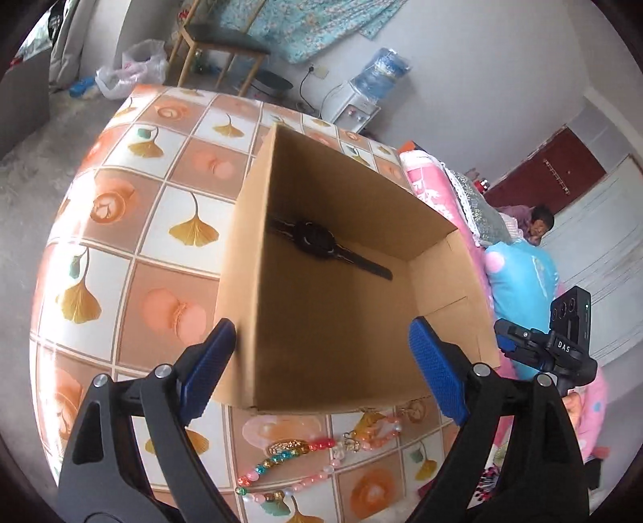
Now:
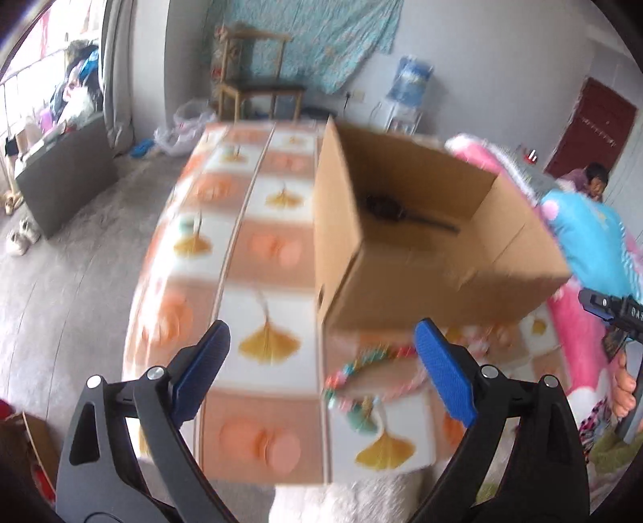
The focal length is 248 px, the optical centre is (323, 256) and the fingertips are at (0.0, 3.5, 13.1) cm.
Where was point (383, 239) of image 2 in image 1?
[305, 282]
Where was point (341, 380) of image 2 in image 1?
[253, 478]
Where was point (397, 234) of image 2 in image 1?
[322, 275]
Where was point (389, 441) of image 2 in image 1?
[301, 518]
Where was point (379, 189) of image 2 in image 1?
[312, 215]
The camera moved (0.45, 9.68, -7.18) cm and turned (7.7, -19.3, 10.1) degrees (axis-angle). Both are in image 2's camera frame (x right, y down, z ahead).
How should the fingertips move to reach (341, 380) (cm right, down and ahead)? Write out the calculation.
In image 1: (253, 478)
Lens distortion: too large to triangulate
Estimated depth ≈ 18.6 cm
Right of the camera ≈ 1.5 cm
Down from the camera ≈ 10.2 cm
From the fingertips = (right, down, depth) - fingertips = (1.5, 10.2, 18.6) - (0.0, 3.5, 13.1) = (1.5, 6.7, 5.5) cm
Between the fingers? no
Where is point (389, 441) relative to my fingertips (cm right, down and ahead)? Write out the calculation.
In image 1: (301, 518)
Lens distortion: too large to triangulate
Estimated depth ≈ 15.6 cm
Right of the camera ≈ 5.4 cm
Down from the camera ≈ 15.1 cm
From the fingertips = (right, down, depth) - fingertips = (5.4, 15.1, 15.6) - (0.0, 3.5, 13.1) = (5.4, 11.6, 2.5) cm
Between the fingers? no
